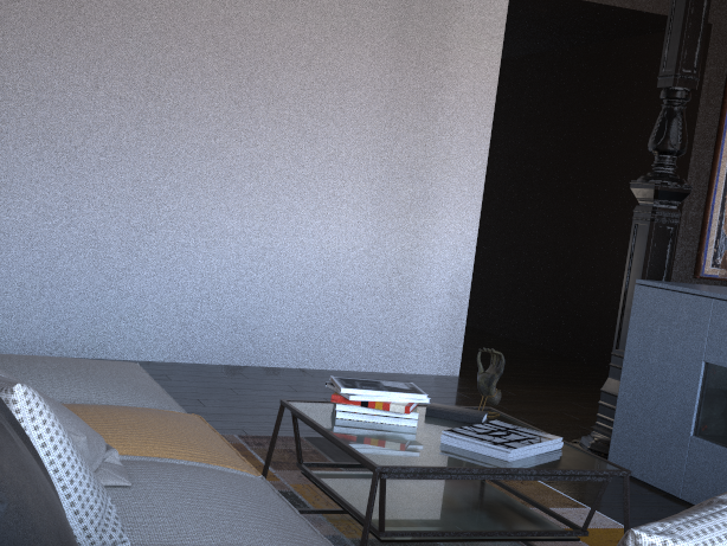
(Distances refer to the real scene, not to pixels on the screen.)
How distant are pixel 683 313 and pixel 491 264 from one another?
5209mm

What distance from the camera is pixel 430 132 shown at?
21.5 feet

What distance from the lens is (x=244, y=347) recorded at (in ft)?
20.4

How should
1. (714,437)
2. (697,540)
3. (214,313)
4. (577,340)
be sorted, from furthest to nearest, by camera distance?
(577,340) > (214,313) > (714,437) > (697,540)

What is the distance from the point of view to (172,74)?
19.3ft

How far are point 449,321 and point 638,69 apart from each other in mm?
2544

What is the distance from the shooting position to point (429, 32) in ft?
21.2

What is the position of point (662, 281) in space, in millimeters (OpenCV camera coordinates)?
(1289, 41, 4697)

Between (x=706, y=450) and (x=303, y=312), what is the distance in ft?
9.19

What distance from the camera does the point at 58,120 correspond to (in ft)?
18.6

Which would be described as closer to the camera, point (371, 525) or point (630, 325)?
point (371, 525)

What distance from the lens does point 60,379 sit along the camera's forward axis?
326 centimetres

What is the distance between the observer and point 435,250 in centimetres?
664

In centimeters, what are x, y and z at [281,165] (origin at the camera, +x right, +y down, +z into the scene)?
(-48, -63, 620)

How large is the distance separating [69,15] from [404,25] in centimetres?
197

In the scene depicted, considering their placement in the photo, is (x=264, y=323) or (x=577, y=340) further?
(x=577, y=340)

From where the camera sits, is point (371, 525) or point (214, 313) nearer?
point (371, 525)

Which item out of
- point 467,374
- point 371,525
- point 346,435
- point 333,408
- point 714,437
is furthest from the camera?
point 467,374

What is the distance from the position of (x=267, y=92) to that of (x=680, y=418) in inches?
120

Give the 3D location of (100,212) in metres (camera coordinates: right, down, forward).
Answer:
(-1.47, -0.34, 5.82)

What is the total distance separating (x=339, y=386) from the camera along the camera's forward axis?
10.3 feet

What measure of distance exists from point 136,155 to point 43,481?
4601 mm

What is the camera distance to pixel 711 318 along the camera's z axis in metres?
4.21
